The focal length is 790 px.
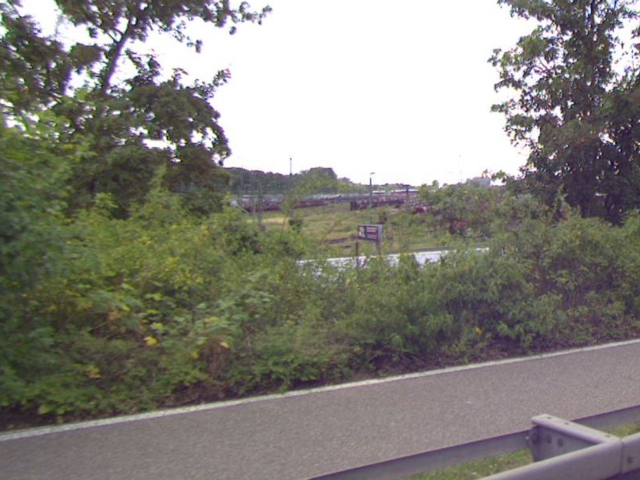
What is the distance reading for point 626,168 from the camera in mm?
12536

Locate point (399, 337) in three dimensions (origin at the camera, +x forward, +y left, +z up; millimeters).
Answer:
(6707, -694, -801)

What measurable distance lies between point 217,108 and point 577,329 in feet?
24.2

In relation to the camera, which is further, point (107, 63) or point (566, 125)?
point (107, 63)

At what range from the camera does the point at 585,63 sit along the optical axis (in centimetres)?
1280

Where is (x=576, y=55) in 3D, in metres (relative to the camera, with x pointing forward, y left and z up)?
(11.89, -4.04, 2.82)

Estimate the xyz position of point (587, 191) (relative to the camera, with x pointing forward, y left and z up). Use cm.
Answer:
(1205, -428, 74)

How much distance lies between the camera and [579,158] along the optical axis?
11908 millimetres

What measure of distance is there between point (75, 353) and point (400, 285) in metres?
2.65

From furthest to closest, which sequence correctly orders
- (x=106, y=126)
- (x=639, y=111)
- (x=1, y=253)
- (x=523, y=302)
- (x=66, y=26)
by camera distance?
1. (x=66, y=26)
2. (x=639, y=111)
3. (x=106, y=126)
4. (x=523, y=302)
5. (x=1, y=253)

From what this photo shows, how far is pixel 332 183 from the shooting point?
332 inches

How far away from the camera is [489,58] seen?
13.2 meters

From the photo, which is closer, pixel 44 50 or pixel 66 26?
pixel 44 50

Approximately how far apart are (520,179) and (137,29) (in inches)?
254

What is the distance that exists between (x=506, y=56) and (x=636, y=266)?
16.7ft

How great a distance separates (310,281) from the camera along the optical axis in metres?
8.65

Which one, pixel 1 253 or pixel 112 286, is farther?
pixel 112 286

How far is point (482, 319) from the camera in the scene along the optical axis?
816 cm

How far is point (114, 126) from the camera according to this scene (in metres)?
10.7

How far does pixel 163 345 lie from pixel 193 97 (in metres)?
7.08

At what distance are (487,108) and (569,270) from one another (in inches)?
153

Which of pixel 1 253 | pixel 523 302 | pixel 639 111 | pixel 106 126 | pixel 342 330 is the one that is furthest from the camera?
pixel 639 111

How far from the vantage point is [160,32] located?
12.7m
